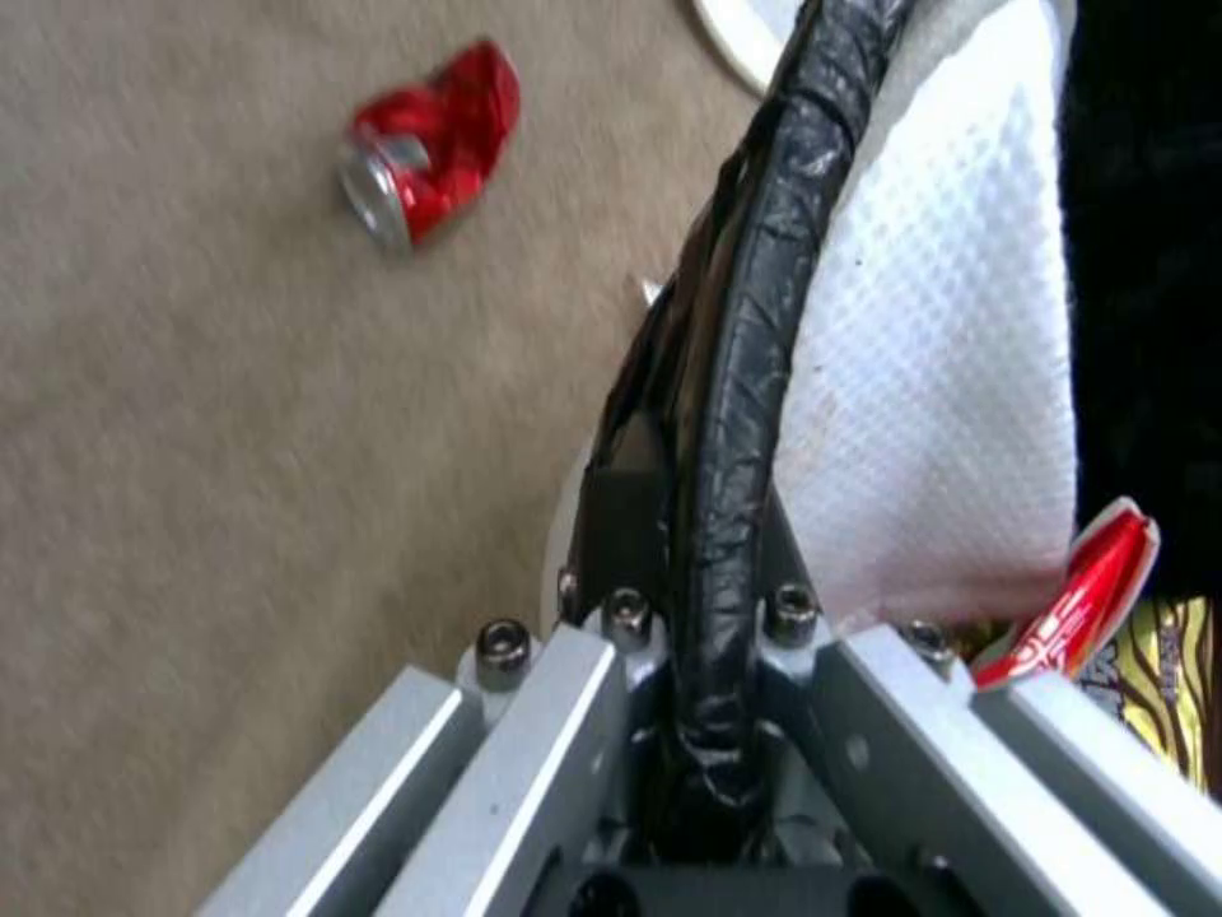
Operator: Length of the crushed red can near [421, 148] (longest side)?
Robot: Best guess, 12.7 centimeters.
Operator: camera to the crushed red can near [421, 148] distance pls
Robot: About 37.0 centimeters.
